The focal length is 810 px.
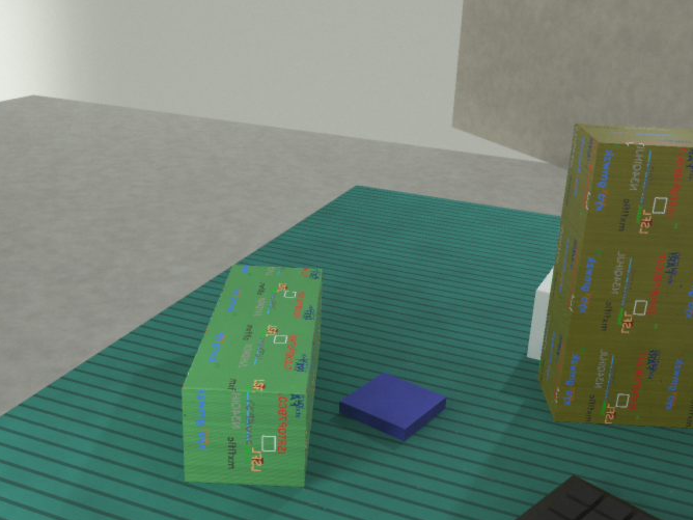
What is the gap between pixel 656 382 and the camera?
0.57m

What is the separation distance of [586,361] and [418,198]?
0.56m

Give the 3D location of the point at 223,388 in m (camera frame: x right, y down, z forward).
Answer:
(-0.072, 0.076, 0.476)

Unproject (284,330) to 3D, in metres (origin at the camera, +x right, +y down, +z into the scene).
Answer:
(-0.042, 0.048, 0.551)

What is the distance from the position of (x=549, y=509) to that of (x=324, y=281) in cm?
39.0

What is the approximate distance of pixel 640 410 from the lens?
1.891 feet

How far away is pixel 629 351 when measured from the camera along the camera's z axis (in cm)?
56.0

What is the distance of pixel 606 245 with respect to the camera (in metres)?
0.53

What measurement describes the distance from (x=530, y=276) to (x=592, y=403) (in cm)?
28.4

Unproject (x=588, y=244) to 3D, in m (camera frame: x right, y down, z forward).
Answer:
(0.160, -0.010, 0.533)

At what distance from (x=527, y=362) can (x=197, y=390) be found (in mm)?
304

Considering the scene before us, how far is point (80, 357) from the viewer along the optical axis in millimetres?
2398

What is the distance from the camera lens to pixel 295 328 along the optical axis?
1.821 feet

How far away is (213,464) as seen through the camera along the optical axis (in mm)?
494

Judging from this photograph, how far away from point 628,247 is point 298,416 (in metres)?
0.24

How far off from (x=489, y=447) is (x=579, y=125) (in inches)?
9.09

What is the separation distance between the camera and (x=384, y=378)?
2.005 ft

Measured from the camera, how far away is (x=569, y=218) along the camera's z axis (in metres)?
0.57
